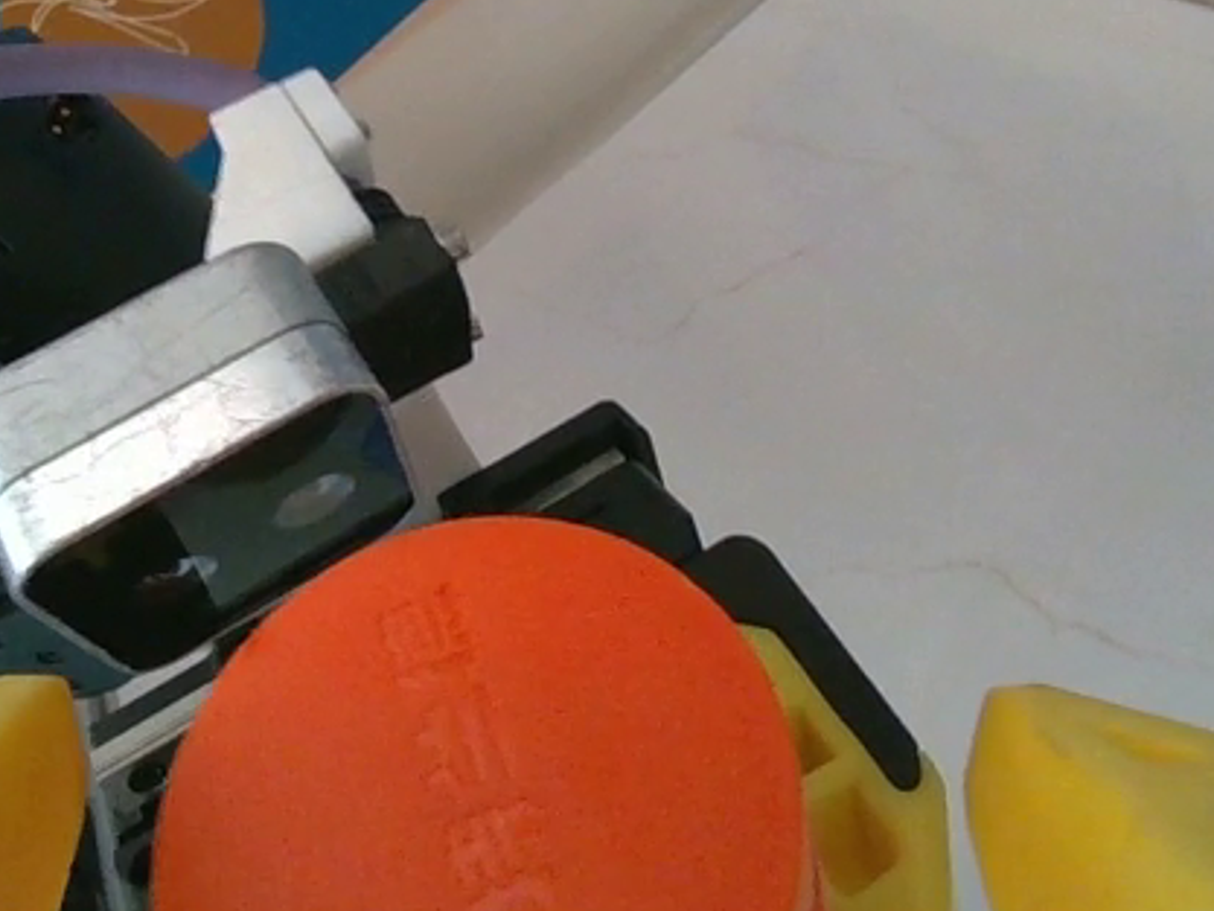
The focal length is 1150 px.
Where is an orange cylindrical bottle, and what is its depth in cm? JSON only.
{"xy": [487, 784], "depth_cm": 8.3}
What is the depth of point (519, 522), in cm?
9.9
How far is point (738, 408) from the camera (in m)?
0.579
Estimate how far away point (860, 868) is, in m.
0.137
